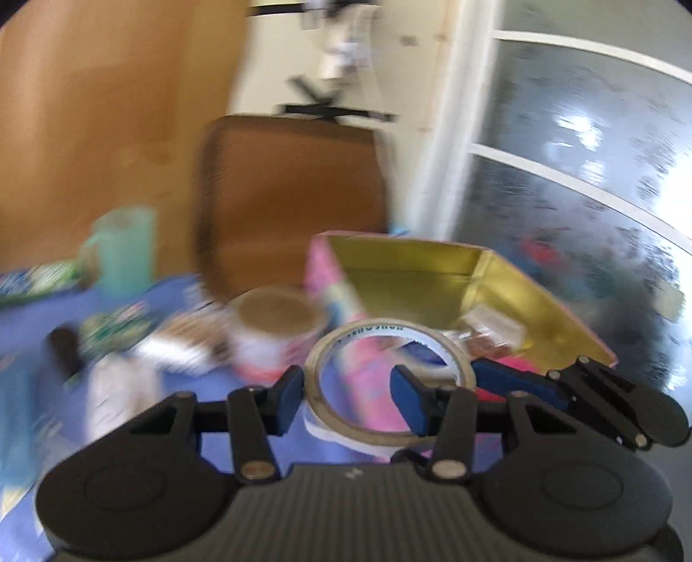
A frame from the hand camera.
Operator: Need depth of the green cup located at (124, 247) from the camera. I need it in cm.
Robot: 32.7 centimeters
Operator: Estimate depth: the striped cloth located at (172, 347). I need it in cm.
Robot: 23.7 centimeters
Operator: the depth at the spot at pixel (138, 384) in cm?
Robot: 22.1 centimeters
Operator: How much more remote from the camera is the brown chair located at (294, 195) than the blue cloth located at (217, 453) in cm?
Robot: 30.3 centimeters
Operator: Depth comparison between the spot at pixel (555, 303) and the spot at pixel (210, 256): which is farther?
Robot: the spot at pixel (210, 256)
